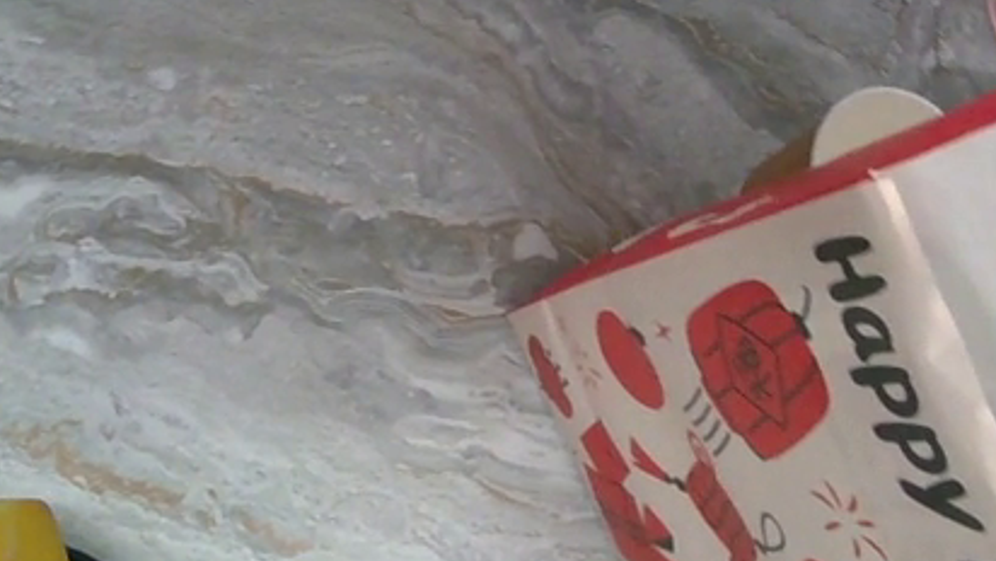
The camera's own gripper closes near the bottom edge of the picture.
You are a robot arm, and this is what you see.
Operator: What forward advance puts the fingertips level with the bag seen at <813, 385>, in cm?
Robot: around 12.0 centimetres
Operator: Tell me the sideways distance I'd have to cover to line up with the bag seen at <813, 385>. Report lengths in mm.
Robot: right by 69 millimetres
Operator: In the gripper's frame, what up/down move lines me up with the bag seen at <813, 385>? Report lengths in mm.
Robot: down by 70 millimetres
